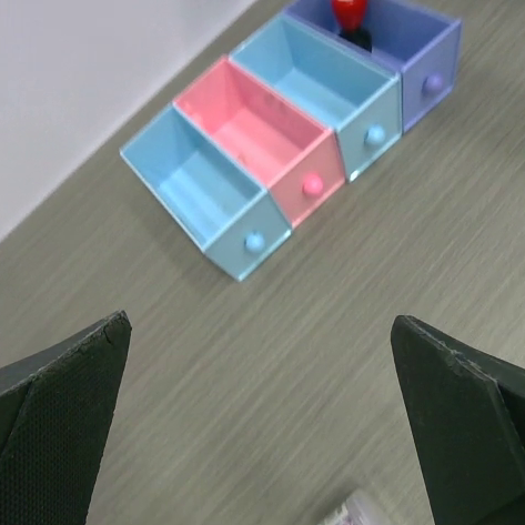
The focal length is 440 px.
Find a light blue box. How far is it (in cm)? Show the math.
Location: (352, 94)
Endpoints: (271, 21), (391, 146)
Size in the image = √((391 - 271)² + (146 - 21)²) = 173 px
Actual size ≈ 18.2 cm
Distance from the camera = focal length × actual size / size in the image = 440 × 18.2 / 173 = 46.3 cm
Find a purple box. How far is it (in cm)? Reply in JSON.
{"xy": [415, 39], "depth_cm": 42.6}
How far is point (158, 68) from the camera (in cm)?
55.8
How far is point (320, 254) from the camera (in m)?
0.407
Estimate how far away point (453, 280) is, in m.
0.362
